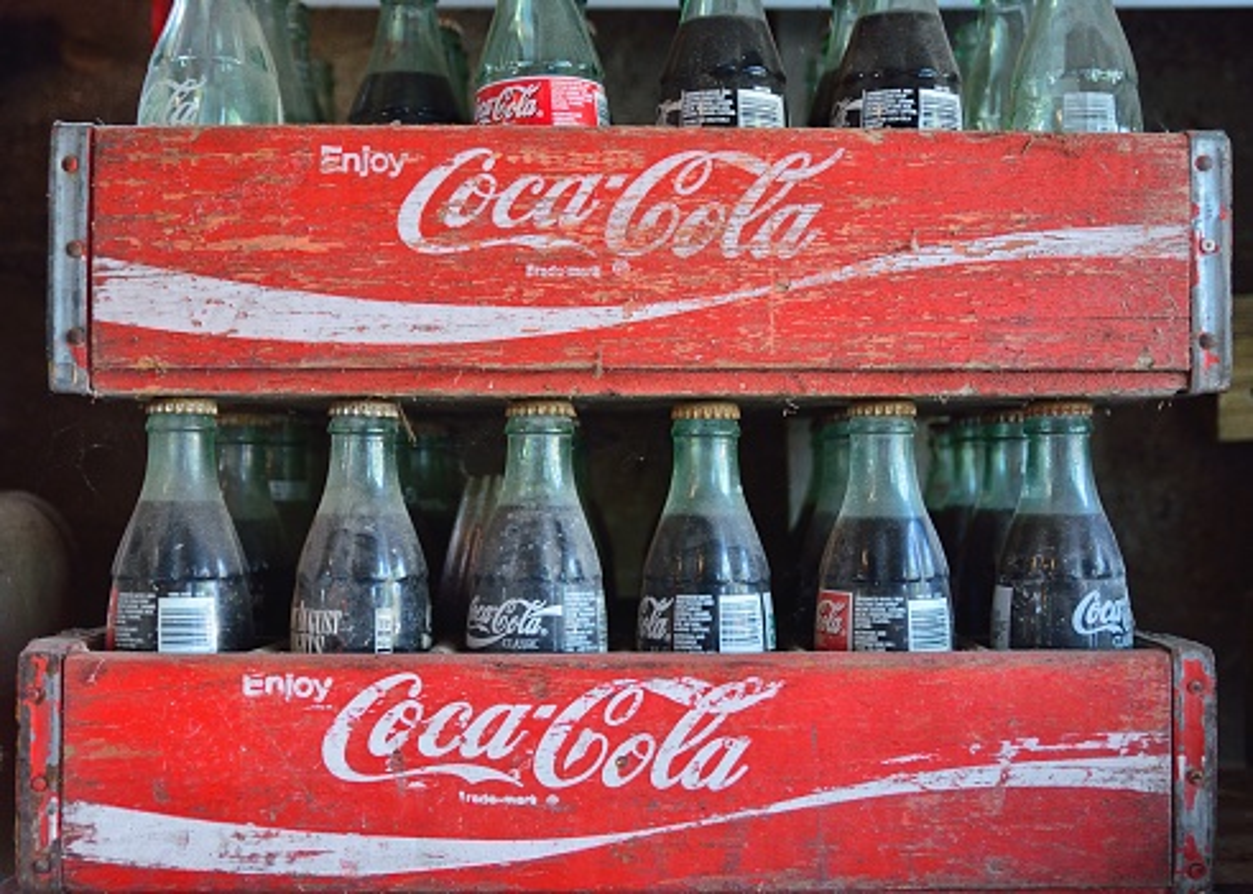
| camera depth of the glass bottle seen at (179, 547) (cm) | 75 |
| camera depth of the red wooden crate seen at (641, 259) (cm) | 73 |
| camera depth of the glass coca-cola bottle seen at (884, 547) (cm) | 76 |
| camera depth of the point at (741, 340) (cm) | 73 |
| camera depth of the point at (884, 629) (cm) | 75 |
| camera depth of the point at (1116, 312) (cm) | 73 |
